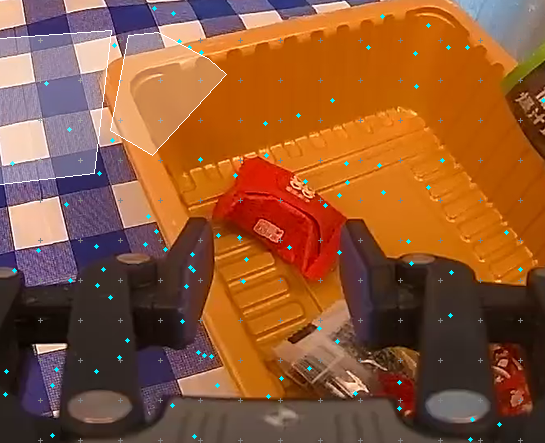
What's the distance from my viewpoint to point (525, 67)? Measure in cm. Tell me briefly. Maybe 20.6 cm.
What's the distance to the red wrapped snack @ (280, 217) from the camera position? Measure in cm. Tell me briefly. 29.0 cm.
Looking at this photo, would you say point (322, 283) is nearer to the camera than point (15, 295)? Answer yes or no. No
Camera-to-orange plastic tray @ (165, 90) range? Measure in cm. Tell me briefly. The camera is 28.4 cm from the orange plastic tray @ (165, 90).
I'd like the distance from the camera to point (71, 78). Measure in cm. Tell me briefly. It's about 34.6 cm away.
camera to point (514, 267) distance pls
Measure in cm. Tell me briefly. Point (514, 267) sits about 31.6 cm away.
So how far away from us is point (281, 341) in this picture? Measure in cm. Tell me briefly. Maybe 27.6 cm.
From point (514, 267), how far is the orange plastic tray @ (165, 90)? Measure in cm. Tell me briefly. Approximately 20.5 cm.
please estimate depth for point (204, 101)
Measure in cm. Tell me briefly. 29.9 cm from the camera.
